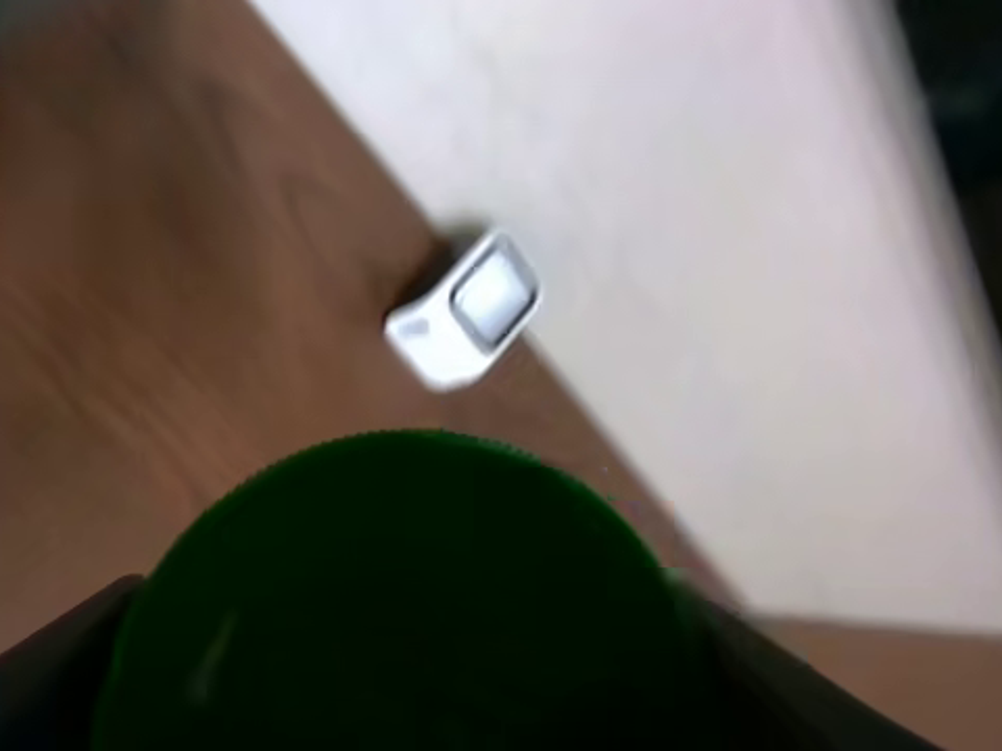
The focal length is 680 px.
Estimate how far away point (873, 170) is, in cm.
47.2
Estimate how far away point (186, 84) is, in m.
0.502
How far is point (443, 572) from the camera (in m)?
0.077
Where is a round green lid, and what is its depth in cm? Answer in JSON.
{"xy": [410, 597], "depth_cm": 7.6}
